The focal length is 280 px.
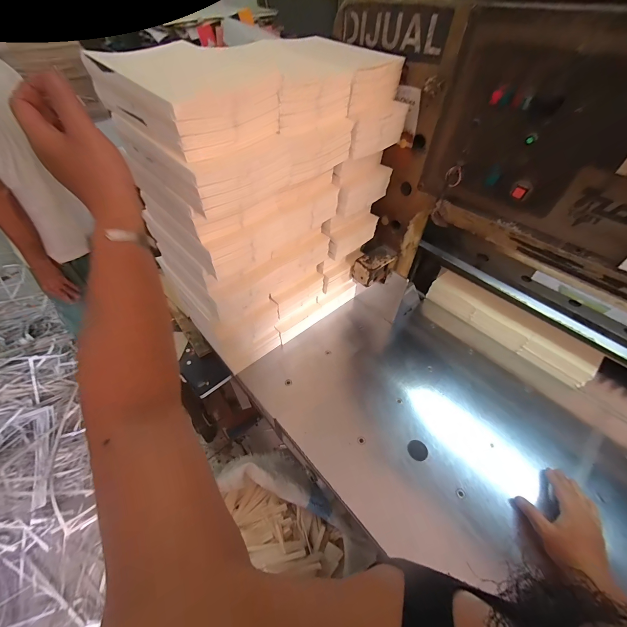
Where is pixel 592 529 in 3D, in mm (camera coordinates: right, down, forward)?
(453, 351, 459)

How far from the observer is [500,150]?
17.19 inches

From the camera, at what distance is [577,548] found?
0.43 metres

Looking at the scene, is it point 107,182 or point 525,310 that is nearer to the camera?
point 107,182

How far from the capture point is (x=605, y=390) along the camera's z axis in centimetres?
77.2

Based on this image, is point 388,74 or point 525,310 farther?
point 525,310

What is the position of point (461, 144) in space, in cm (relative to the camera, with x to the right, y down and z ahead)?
(24.5, -28.0, 46.7)

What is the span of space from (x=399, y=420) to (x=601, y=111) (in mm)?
584

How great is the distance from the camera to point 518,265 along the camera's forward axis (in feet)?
2.00

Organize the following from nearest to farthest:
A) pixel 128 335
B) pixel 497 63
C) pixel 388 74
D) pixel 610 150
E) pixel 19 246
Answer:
pixel 128 335
pixel 610 150
pixel 497 63
pixel 388 74
pixel 19 246

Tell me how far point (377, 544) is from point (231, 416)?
71.6cm

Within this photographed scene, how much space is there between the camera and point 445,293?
841mm

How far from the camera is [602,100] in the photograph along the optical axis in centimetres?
33.8

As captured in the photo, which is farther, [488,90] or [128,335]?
[488,90]

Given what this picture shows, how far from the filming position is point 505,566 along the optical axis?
0.47 m

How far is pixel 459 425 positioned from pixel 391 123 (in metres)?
0.93

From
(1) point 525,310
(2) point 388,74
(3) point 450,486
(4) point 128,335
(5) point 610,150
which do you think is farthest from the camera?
(1) point 525,310

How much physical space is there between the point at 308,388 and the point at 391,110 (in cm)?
60.3

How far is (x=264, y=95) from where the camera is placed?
35.0 cm

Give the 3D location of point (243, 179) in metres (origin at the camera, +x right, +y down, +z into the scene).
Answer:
(-0.092, -0.175, 0.368)

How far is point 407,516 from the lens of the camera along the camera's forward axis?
20.63 inches

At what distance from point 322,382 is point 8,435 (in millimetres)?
1367

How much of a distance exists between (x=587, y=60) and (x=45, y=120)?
60.1 cm
